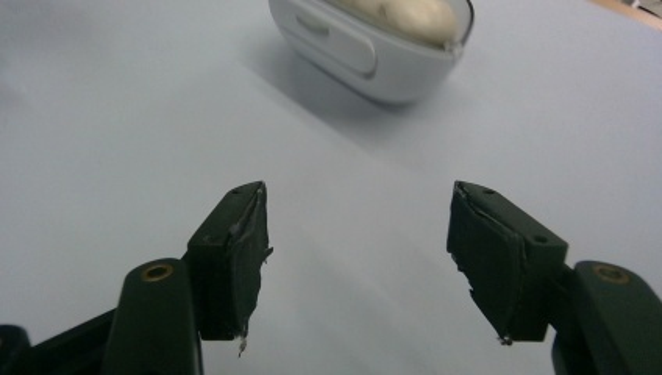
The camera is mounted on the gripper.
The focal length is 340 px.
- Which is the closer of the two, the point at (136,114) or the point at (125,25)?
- the point at (136,114)
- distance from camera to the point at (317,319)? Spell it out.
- sixteen centimetres
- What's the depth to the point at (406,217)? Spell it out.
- nineteen centimetres
